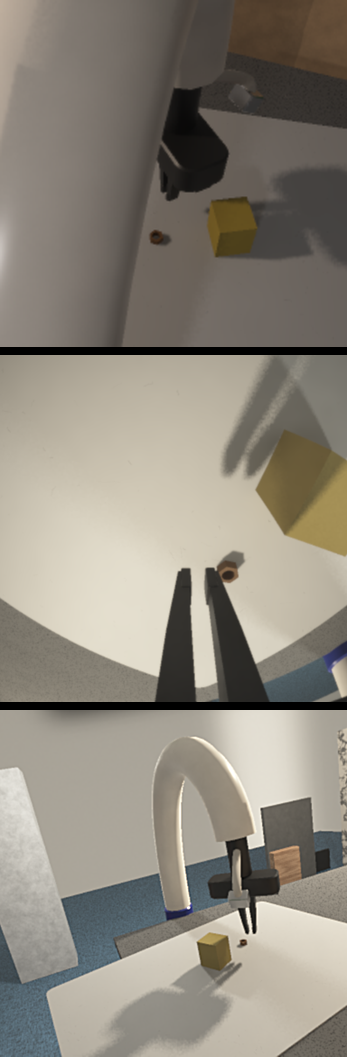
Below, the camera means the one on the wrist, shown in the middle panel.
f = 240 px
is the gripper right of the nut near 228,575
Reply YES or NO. NO
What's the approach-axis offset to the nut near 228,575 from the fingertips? 4.2 cm
